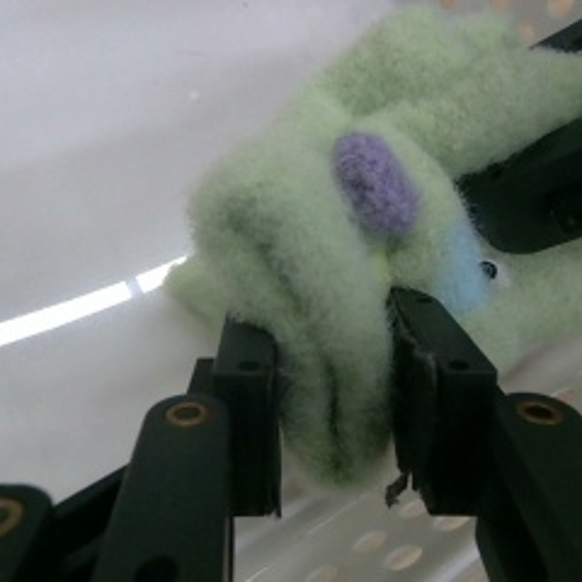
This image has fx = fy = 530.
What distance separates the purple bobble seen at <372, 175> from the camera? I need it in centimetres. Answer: The camera is 8.3cm from the purple bobble seen at <372, 175>.
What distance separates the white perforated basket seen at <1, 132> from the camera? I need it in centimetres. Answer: The camera is 15.0cm from the white perforated basket seen at <1, 132>.
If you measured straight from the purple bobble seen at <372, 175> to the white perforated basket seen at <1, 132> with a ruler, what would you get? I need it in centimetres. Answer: 12.0cm or so.
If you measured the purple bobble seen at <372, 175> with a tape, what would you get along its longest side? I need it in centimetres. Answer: Best guess, 1.9cm.
